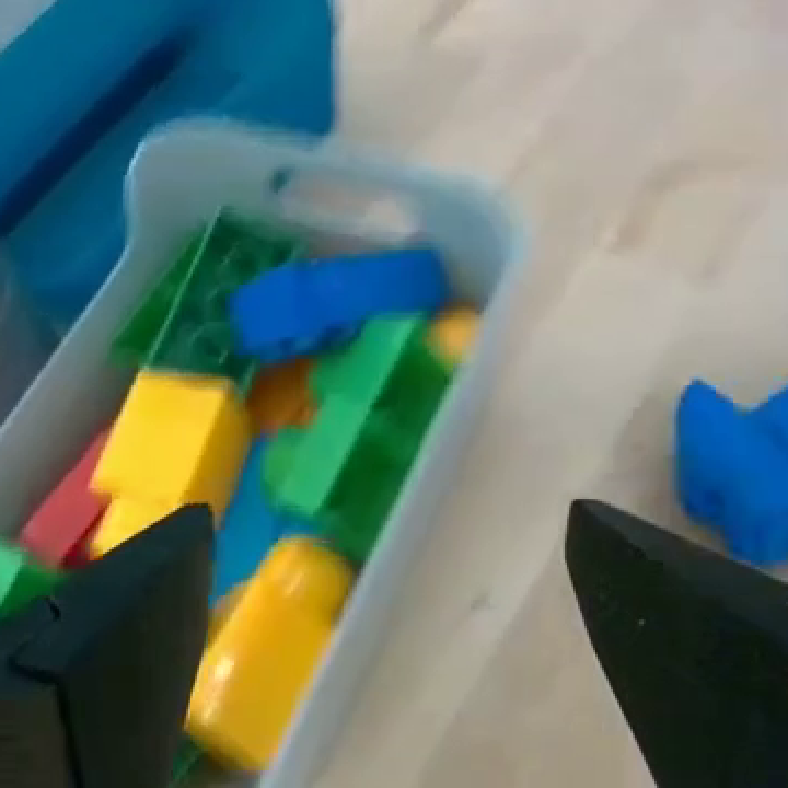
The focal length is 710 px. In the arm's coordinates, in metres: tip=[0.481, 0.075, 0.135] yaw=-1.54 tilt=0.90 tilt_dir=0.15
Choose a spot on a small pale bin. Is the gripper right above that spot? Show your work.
Small pale bin: pixel (491, 219)
Spot straight below the gripper: (415, 678)
Error right in the picture ≈ 0.032 m
Error up in the picture ≈ 0.109 m
Picture right, in the arm's axes = (cos(yaw), sin(yaw)) = (cos(-1.54), sin(-1.54)) = (0.031, -1.000)
Picture up, in the arm's axes = (-sin(yaw), cos(yaw)) = (1.000, 0.031)
Move = error right × picture right + error up × picture up = 0.032 × (0.031, -1.000) + 0.109 × (1.000, 0.031) = (0.110, -0.029) m
Target = tip + move = (0.481, 0.075) + (0.110, -0.029) = (0.591, 0.046) m
Distance to move = √(0.110² + (-0.029)²) = 0.114 m
Lined up (within 0.02 m)? 0.114 ≥ 0.02, so no
